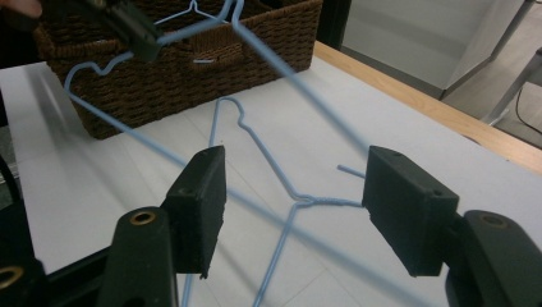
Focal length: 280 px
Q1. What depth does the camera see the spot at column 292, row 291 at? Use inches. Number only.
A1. 9.2

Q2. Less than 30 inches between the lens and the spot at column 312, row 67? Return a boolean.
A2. True

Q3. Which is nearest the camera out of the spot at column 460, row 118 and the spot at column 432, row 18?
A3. spot at column 460, row 118

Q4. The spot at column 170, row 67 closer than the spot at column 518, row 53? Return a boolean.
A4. True

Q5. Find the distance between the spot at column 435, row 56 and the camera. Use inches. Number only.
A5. 61.6

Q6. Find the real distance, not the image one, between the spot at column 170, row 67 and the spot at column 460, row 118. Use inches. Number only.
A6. 18.1

